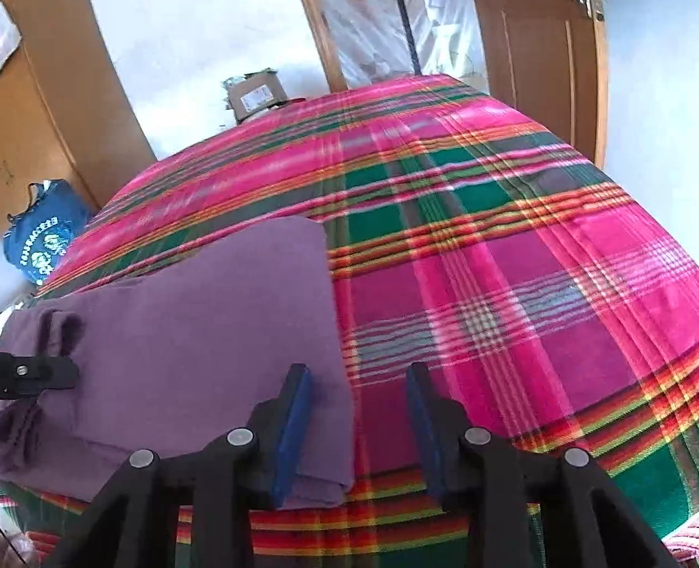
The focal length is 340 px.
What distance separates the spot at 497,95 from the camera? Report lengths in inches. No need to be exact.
~57 in
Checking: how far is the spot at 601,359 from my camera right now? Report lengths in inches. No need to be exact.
~4 in
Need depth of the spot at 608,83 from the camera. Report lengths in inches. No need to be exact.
~24 in
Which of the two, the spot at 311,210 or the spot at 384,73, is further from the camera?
The spot at 384,73
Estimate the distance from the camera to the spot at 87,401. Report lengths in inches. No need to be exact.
~6 in
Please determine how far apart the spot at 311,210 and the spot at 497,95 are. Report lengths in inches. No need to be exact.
~67 in
